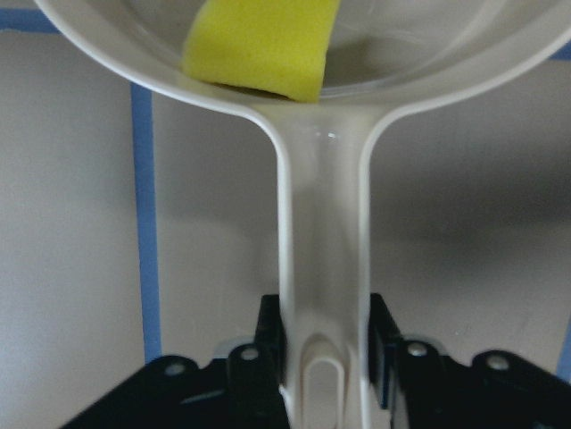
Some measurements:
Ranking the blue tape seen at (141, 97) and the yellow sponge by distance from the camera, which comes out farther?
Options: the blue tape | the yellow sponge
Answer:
the blue tape
